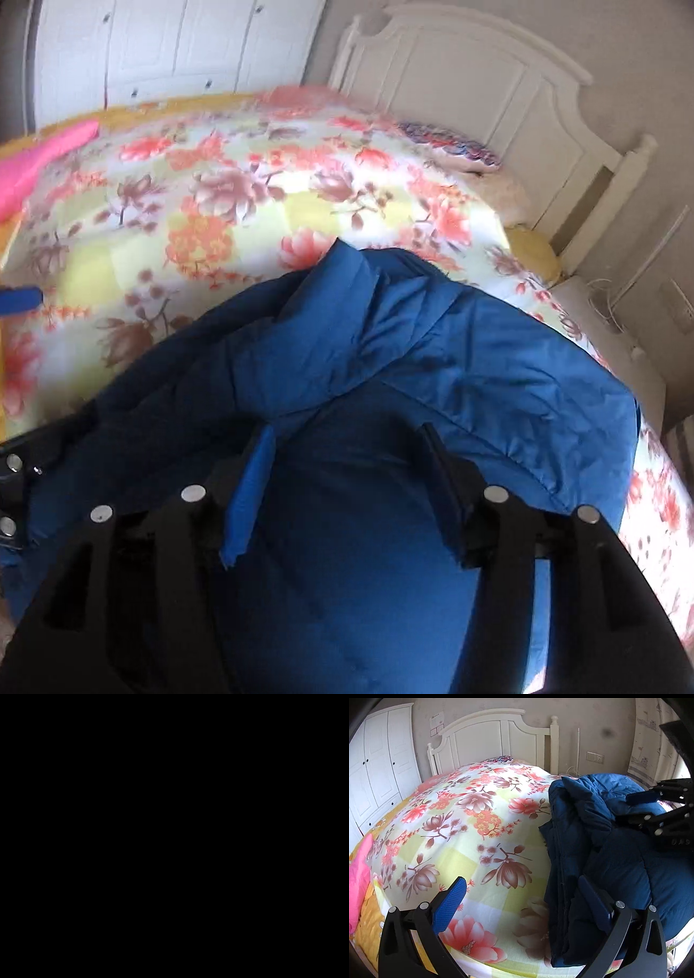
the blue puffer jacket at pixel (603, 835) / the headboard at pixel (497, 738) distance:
1.323 m.
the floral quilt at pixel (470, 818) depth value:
0.228 m.
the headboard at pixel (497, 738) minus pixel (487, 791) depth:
0.679 m.
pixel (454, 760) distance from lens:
1.201 m.
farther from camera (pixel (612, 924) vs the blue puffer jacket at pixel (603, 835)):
The blue puffer jacket at pixel (603, 835).
